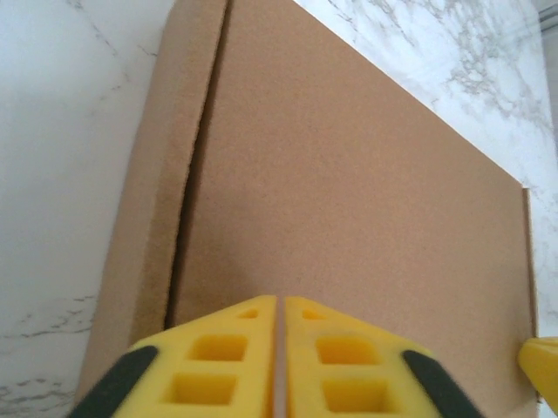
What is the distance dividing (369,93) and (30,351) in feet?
0.542

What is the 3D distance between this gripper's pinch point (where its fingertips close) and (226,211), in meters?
0.036

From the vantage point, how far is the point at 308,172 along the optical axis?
0.131 m

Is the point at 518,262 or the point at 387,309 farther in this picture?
the point at 518,262

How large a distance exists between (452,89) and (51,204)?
1.144ft

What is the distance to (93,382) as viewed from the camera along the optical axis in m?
0.099

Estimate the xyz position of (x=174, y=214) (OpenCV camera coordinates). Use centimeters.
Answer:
(-2.9, 0.2, 9.7)

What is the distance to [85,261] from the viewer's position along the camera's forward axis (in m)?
0.117

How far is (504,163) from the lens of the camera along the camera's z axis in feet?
1.308

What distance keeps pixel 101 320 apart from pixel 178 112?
0.070 m

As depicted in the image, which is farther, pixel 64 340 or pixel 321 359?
pixel 64 340

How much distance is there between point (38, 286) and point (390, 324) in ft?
0.443

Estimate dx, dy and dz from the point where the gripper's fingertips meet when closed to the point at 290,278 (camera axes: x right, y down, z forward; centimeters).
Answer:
(0.4, -0.5, 2.5)

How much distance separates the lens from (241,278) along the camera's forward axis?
0.355 feet

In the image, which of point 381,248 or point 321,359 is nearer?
point 321,359

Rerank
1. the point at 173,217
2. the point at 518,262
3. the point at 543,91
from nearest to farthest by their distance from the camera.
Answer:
the point at 173,217 < the point at 518,262 < the point at 543,91

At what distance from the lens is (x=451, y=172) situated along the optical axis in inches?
7.85

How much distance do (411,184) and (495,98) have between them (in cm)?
32.7

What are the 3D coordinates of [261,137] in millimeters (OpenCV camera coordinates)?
(-6, -25, 120)

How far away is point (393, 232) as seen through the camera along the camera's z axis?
0.159 metres

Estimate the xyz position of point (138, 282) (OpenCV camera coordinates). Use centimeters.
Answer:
(-3.7, 2.0, 8.9)

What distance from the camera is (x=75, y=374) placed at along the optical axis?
0.112 m

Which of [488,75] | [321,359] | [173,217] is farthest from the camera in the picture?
[488,75]

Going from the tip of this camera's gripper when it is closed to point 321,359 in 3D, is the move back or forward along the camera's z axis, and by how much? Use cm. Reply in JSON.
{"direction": "back", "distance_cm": 2.4}

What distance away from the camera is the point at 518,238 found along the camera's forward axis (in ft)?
0.825

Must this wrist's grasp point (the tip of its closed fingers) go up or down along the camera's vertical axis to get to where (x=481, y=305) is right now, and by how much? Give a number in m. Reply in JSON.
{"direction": "down", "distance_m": 0.029}

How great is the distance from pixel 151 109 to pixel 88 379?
0.302ft
